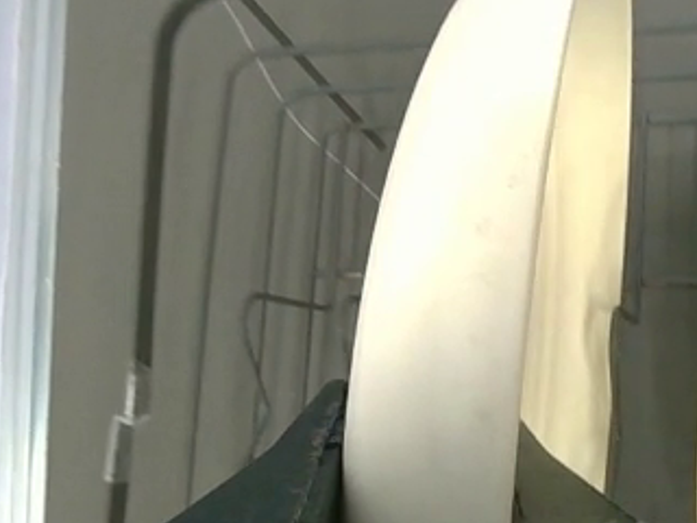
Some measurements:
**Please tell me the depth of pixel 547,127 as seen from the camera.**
About 9.3 cm

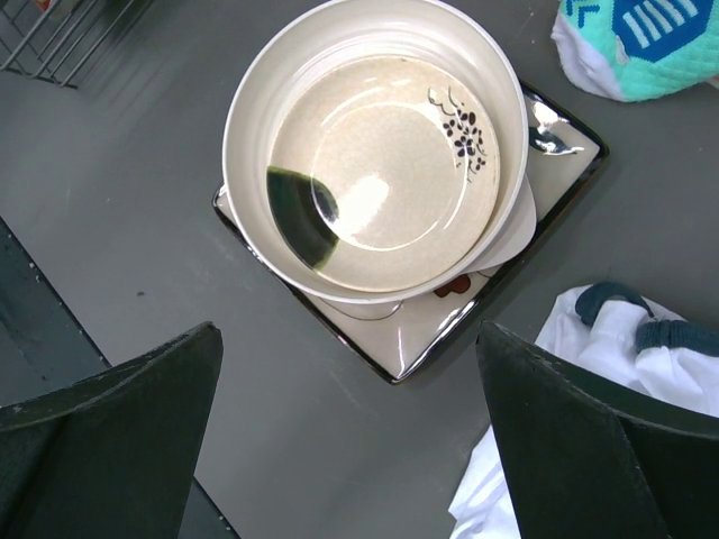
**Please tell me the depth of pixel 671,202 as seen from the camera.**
About 27.5 cm

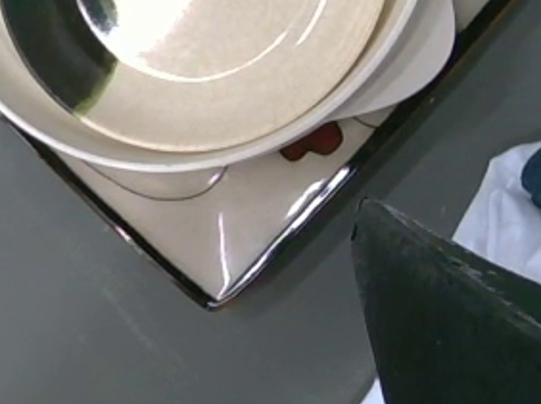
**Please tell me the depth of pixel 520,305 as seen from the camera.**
About 10.1 cm

